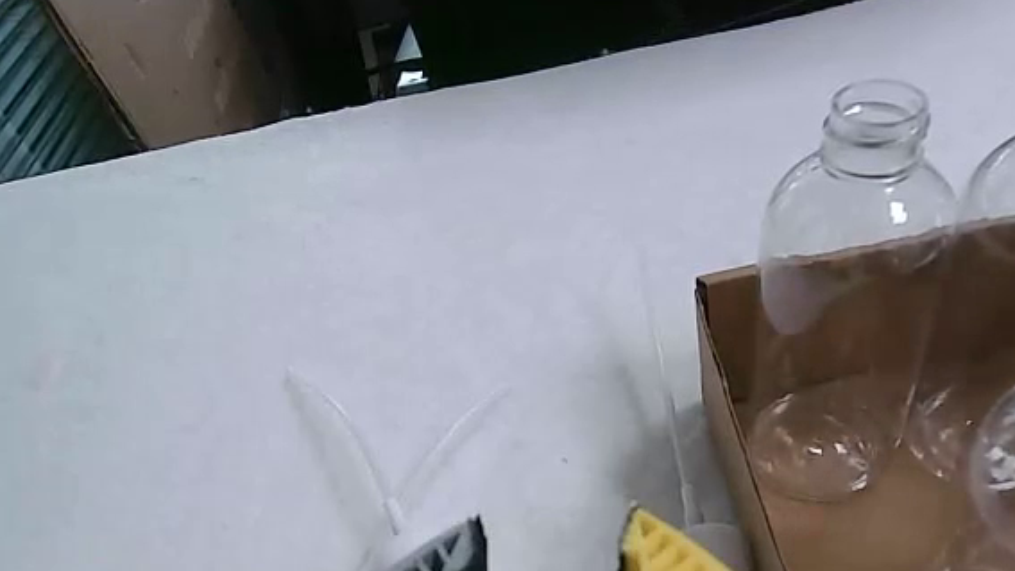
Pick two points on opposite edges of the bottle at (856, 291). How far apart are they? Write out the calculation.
Real size ~ 4.2 cm
Edges: (759, 268), (931, 309)
Size in the image = sqrt((931 - 759)**2 + (309 - 268)**2) = 177 px
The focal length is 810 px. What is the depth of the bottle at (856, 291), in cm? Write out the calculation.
Depth = focal length * real size / size in the image = 810 * 4.2 / 177 = 19.2 cm
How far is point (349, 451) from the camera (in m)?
0.275
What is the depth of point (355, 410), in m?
0.286
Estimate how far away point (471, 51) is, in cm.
57.9
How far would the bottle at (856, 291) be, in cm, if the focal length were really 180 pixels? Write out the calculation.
Depth = focal length * real size / size in the image = 180 * 4.2 / 177 = 4.3 cm
